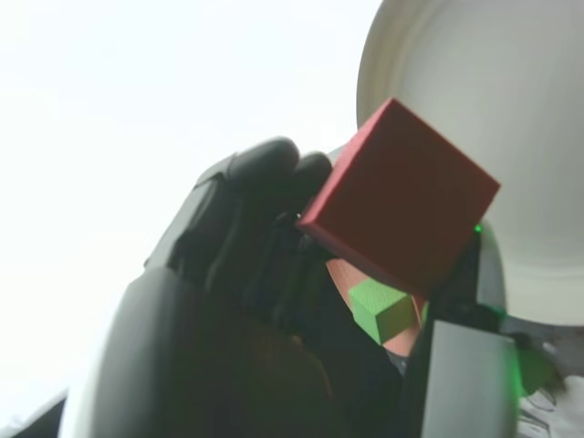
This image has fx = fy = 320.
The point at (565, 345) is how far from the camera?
19.3 cm
